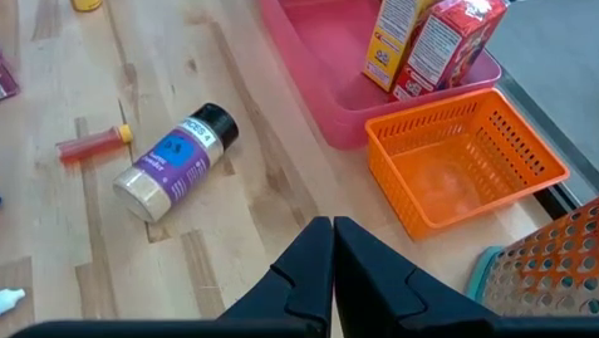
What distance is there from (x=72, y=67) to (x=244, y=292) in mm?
311

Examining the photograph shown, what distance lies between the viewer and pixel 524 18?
2.165 meters

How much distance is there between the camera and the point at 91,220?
34.2 cm

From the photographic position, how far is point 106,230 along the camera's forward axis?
0.338m

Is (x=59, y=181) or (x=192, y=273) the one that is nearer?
(x=192, y=273)

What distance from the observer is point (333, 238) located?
0.090 meters

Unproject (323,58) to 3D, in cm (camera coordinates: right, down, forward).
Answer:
(2.9, -13.2, 48.8)

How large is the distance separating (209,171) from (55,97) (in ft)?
0.598

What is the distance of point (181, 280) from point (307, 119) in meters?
0.205

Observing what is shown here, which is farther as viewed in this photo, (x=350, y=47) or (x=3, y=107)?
(x=350, y=47)

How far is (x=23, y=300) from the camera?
30.1cm

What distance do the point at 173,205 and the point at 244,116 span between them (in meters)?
0.130

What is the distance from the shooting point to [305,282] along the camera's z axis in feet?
0.226

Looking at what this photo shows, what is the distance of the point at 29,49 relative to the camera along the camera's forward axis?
1.459ft

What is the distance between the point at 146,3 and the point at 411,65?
0.340 meters

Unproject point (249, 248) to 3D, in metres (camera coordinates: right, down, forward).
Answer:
(-0.042, 0.067, 0.343)

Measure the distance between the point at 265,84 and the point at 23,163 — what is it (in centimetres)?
24.6

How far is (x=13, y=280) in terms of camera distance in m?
0.308

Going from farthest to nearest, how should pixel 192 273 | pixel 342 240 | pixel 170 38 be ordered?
pixel 170 38
pixel 192 273
pixel 342 240

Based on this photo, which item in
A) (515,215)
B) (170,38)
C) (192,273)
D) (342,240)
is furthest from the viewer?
(170,38)

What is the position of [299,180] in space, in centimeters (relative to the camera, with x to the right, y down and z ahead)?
(0.0, 1.1, 38.7)

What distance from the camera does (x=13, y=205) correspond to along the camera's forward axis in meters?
0.341

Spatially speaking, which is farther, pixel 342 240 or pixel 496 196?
pixel 496 196
